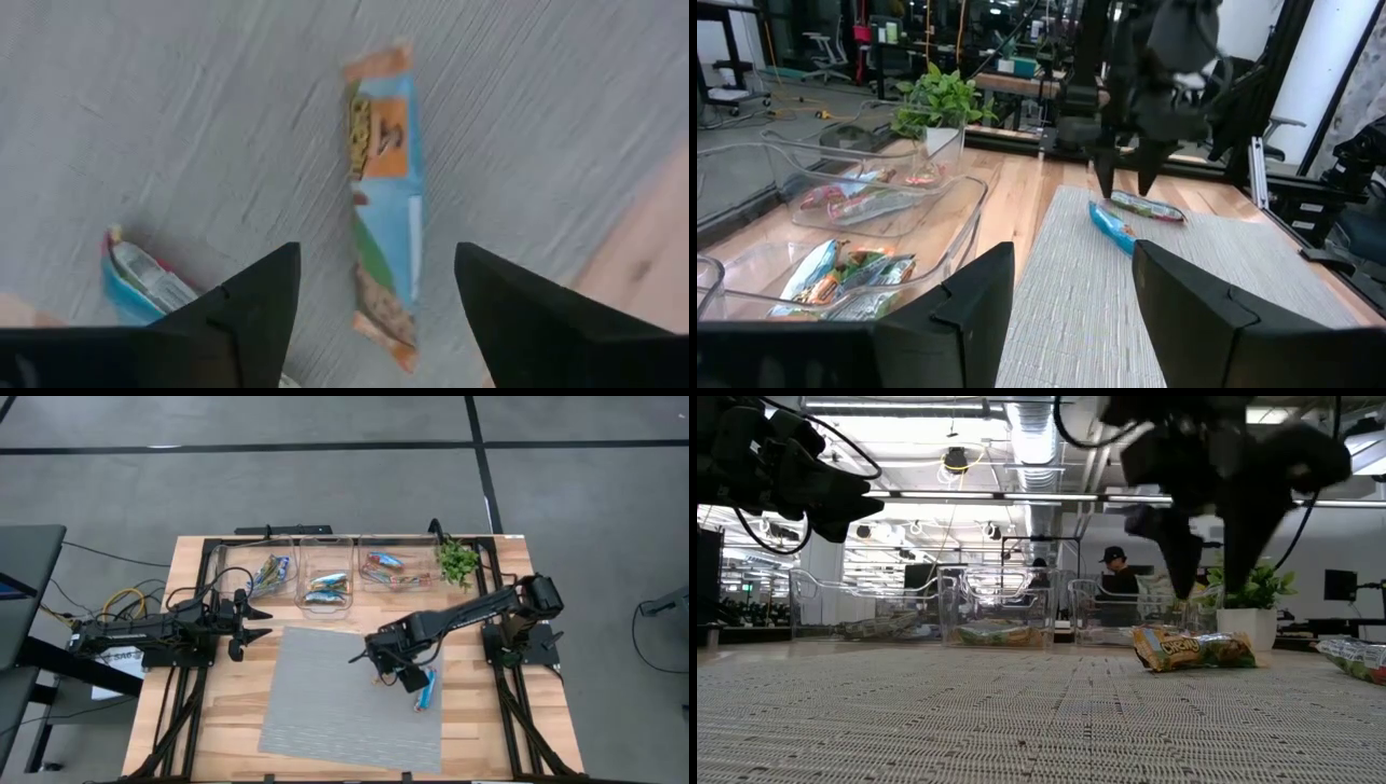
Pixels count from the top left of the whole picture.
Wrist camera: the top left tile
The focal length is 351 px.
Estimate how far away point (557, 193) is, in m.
0.176
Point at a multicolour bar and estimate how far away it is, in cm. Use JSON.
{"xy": [384, 243], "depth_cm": 16.5}
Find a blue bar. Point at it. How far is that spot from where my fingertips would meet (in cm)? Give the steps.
Where the fingertips would meet: pixel (379, 255), depth ≈ 10.9 cm
Blue bar: pixel (145, 283), depth ≈ 18.7 cm
Forward = object depth − fingertip depth = 18.7 − 10.9 = 7.8 cm
Right of the fingertips ≈ -11.8 cm
Down from the fingertips ≈ 2.8 cm
Distance = √(forward² + right² + down²) = √(7.8² + (-11.8)² + 2.8²) = 14.4 cm
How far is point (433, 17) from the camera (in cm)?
16.4
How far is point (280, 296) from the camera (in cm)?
8.3
